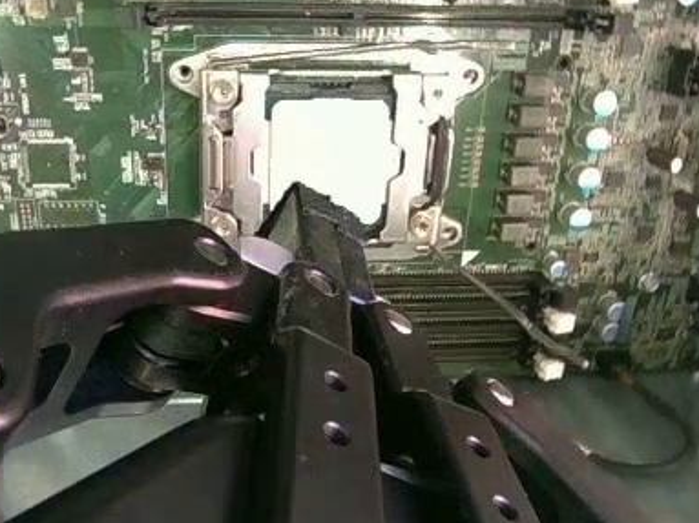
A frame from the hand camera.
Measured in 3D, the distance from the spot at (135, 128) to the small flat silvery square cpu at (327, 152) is 6.4 centimetres.
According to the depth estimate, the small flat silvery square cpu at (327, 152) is 24.2 centimetres from the camera.
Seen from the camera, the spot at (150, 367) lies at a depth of 10.8 centimetres.
